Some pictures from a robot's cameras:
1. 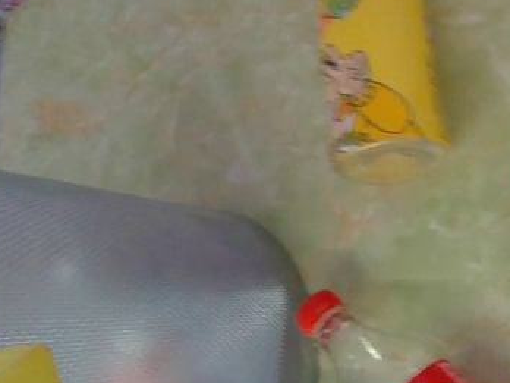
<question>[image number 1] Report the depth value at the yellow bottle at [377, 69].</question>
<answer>29.9 cm.</answer>
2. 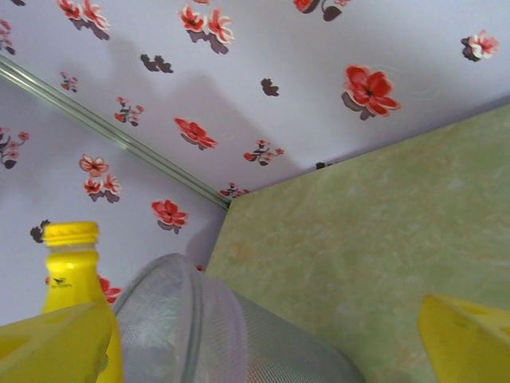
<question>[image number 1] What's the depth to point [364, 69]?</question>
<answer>30.2 cm.</answer>
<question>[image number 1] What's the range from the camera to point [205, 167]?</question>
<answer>49.8 cm.</answer>
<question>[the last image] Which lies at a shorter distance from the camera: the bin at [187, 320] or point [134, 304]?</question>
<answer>The bin at [187, 320].</answer>
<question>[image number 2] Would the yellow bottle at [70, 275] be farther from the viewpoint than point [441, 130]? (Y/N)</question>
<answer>N.</answer>
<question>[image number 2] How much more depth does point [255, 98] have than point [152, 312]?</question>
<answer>19.8 cm.</answer>
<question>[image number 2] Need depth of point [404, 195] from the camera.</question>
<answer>49.6 cm.</answer>
